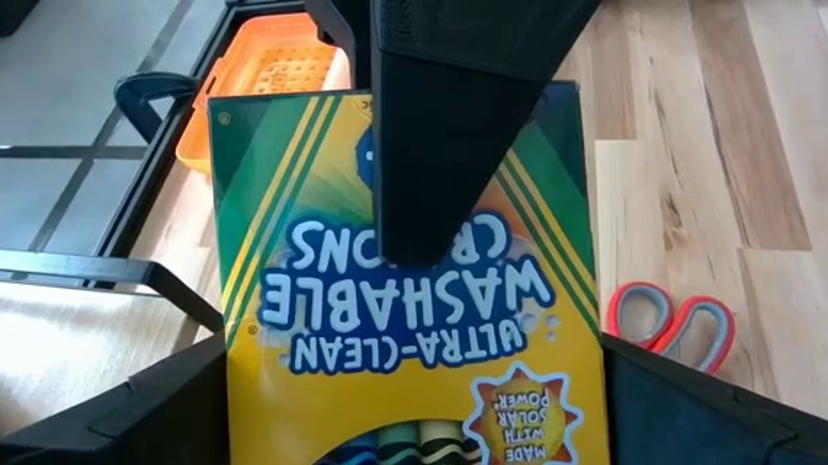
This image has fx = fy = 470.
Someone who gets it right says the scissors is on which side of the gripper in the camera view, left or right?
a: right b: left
a
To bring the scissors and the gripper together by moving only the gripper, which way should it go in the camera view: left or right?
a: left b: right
b
